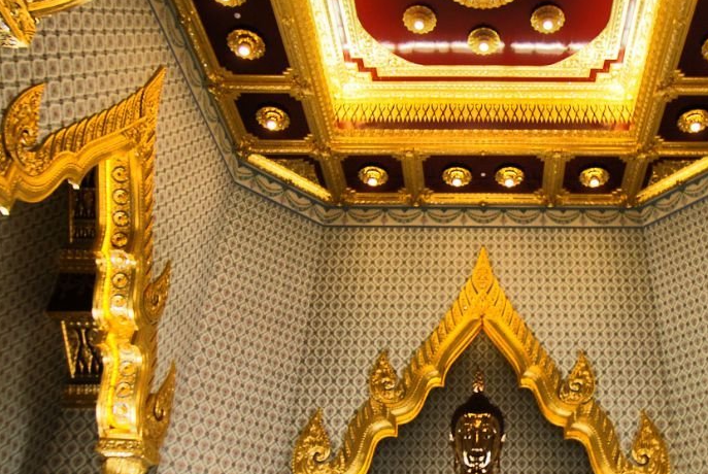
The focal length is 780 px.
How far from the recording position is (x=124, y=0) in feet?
24.4

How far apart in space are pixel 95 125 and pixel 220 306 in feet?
10.2

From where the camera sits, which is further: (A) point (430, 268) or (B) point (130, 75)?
(A) point (430, 268)

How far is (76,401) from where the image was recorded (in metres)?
9.38

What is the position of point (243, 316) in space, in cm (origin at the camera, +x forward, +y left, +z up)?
(982, 130, -101)

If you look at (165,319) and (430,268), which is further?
(430,268)

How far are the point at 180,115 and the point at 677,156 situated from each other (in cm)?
591

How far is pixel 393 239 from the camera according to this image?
1081 cm

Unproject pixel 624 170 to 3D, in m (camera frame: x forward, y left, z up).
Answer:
(9.77, -3.53, 0.86)

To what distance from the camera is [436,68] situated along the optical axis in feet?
30.8

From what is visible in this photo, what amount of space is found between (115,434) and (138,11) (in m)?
4.07

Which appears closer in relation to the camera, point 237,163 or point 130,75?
point 130,75

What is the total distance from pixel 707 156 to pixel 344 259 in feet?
16.3

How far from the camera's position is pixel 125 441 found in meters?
8.04

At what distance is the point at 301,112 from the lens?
963 cm

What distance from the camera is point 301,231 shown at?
35.3ft

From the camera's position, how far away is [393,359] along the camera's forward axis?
32.4 ft

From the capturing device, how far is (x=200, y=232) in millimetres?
9389

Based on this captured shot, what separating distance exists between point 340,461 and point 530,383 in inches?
97.4

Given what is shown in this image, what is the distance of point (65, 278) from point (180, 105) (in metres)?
2.37

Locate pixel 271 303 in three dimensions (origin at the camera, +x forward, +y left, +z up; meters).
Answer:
(10.12, 1.00, -0.87)
